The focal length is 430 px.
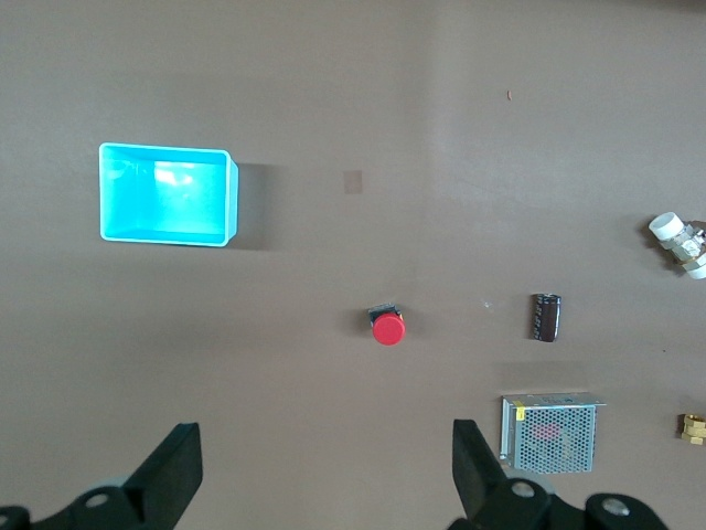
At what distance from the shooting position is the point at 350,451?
605 mm

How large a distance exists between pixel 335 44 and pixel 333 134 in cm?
11.0

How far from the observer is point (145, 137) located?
0.539 meters

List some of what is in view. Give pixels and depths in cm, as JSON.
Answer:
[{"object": "white-capped fitting", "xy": [680, 242], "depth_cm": 55.1}, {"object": "red button", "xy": [388, 329], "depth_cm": 50.8}, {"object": "dark cylinder", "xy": [546, 317], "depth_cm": 57.1}, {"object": "cyan box", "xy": [168, 193], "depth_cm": 54.8}]

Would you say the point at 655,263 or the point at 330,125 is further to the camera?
the point at 655,263

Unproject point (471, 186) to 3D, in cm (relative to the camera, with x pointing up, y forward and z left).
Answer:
(11.0, 56.3, -15.2)

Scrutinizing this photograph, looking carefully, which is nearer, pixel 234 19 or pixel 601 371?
pixel 234 19

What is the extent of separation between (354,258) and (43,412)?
0.475 meters

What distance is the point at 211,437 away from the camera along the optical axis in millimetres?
594

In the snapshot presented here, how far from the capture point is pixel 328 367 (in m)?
0.587

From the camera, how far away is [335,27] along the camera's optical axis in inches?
20.92

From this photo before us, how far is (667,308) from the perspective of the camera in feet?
1.955

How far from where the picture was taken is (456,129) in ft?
1.815

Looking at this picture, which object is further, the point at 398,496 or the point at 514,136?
the point at 398,496

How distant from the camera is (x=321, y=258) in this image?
1.864ft

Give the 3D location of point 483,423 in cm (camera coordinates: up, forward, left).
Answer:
(-21.9, 60.7, -18.2)

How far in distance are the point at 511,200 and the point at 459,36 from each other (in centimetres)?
21.8

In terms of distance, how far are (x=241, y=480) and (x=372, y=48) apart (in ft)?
2.007
